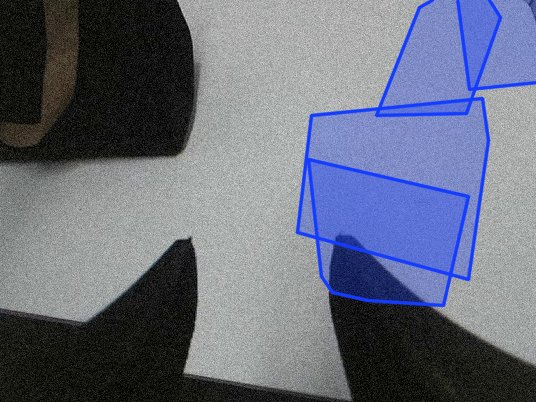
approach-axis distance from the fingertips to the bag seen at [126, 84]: 26.8 cm
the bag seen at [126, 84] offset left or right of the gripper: Left by 11.7 cm
